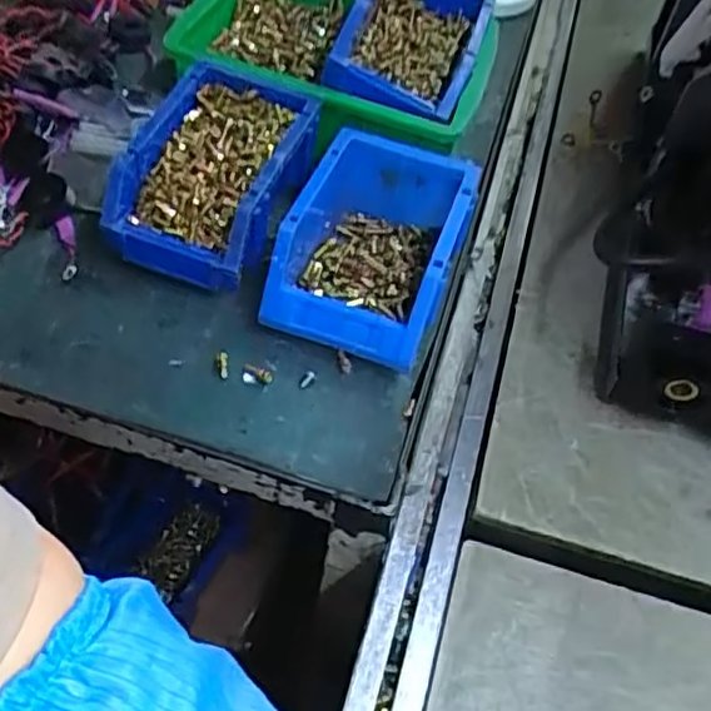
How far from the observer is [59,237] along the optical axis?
543mm

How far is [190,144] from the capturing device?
1.746 ft

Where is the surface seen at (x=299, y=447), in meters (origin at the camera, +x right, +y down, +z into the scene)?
(-0.035, 0.058, 0.469)

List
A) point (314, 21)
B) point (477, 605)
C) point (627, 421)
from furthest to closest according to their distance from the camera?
1. point (314, 21)
2. point (627, 421)
3. point (477, 605)

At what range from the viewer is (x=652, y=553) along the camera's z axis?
0.466 m

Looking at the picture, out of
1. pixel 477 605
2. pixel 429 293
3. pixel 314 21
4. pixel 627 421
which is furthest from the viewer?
pixel 314 21

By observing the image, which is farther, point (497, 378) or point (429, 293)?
point (497, 378)

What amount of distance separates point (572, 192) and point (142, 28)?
42.6cm

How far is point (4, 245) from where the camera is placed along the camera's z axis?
1.732 ft

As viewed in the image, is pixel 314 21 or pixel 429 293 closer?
pixel 429 293

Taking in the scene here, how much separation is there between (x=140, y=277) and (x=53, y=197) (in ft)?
0.305

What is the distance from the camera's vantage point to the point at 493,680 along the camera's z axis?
410 mm

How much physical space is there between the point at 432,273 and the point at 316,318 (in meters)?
0.080

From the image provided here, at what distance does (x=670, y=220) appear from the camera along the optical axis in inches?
24.79

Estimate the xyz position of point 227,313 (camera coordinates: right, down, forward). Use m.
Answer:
(-0.088, -0.029, 0.517)

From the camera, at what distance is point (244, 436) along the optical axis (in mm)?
469

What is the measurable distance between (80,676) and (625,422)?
40.7 cm

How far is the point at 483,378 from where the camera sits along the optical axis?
1.778 ft

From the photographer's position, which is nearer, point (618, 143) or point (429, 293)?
point (429, 293)

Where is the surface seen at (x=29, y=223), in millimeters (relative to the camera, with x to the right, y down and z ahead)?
(-235, -95, 542)

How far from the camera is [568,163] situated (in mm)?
736

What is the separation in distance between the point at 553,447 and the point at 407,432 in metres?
0.112

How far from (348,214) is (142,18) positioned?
309 mm
